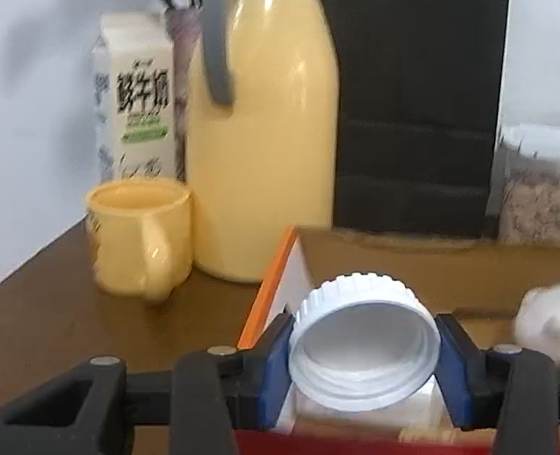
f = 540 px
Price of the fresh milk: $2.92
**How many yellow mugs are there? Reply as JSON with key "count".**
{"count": 1}

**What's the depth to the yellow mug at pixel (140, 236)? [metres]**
0.417m.

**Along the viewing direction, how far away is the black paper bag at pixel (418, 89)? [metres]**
0.540m.

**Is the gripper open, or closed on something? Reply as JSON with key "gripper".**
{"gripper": "closed"}

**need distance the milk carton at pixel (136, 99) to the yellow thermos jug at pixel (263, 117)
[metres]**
0.172m.

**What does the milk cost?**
$2.92

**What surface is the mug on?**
a brown table

